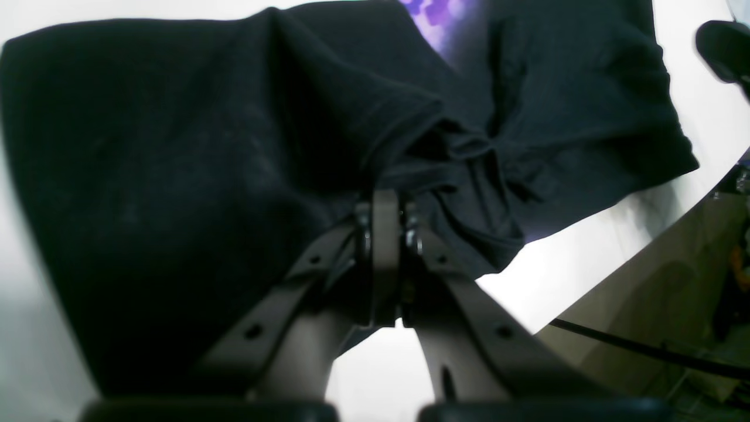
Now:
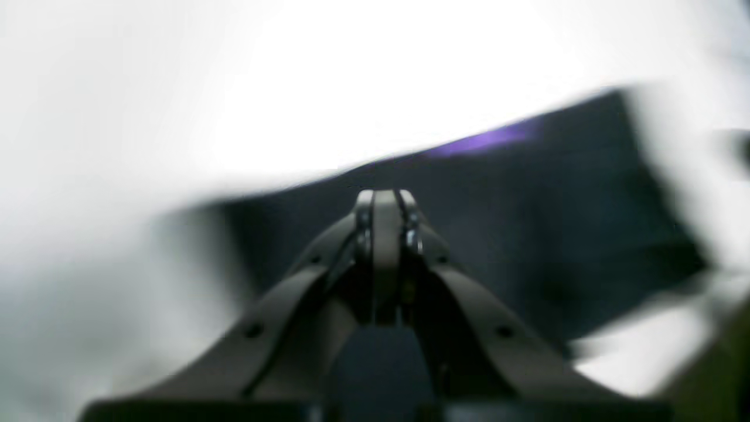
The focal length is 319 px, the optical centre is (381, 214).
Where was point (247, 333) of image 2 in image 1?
on the gripper
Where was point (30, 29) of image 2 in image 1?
out of view
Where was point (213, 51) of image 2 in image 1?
out of view
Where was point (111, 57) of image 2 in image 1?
out of view
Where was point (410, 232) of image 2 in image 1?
on the gripper
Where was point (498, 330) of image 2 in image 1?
on the gripper
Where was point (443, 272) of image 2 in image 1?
on the gripper
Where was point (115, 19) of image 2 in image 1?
out of view
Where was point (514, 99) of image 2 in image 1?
out of view
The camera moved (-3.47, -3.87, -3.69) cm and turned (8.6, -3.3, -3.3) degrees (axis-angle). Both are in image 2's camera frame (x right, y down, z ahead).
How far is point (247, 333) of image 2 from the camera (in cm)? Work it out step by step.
Same point in image 1: it moves with the camera, so can't triangulate
Depth ≈ 6.3 cm
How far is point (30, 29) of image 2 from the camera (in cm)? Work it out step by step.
Same point in image 1: out of view, so can't triangulate
Depth ≈ 15.3 cm
